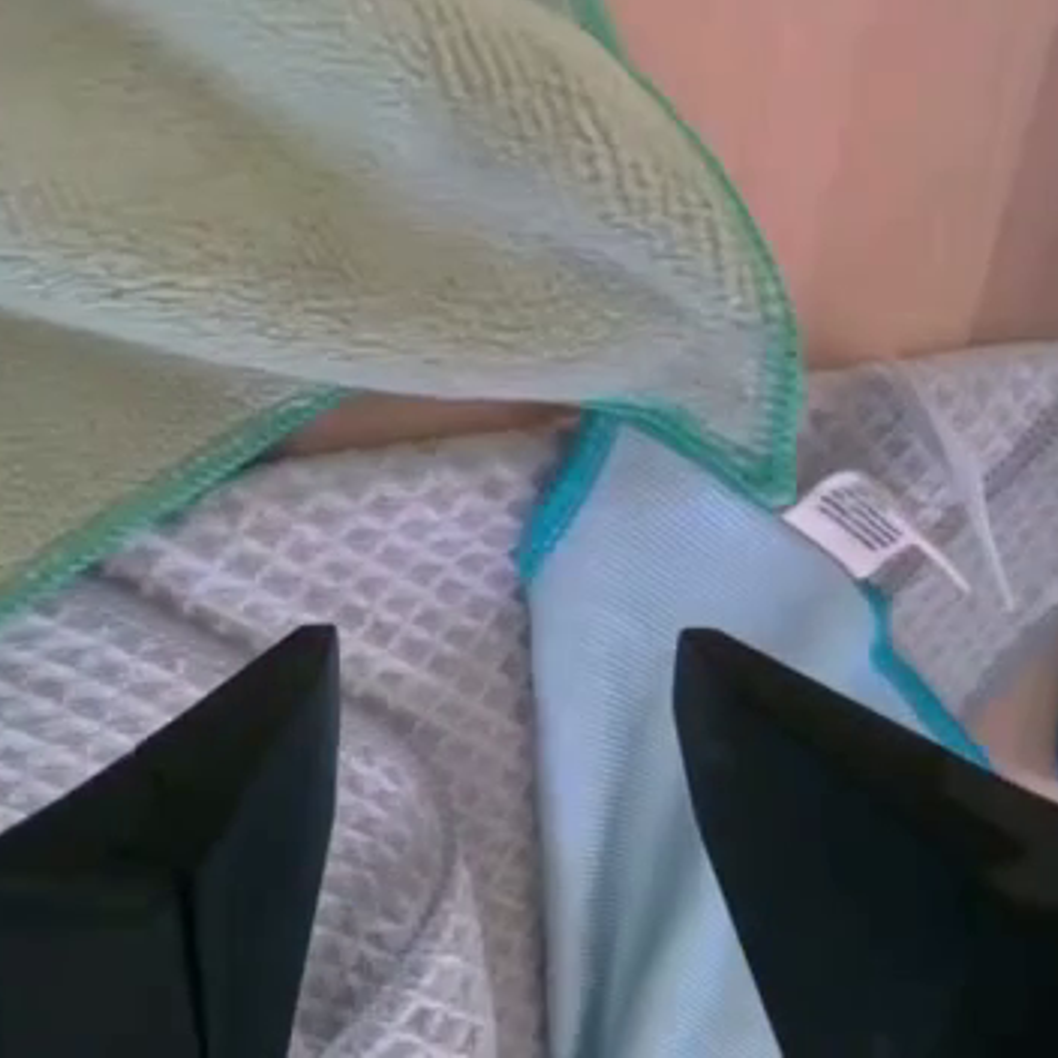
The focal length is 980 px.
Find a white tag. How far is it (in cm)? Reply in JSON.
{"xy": [846, 515], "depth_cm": 19.2}
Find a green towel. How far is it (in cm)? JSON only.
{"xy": [419, 196], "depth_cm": 13.0}
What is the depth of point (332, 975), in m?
0.069
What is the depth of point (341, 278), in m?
0.132
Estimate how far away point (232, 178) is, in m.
0.131
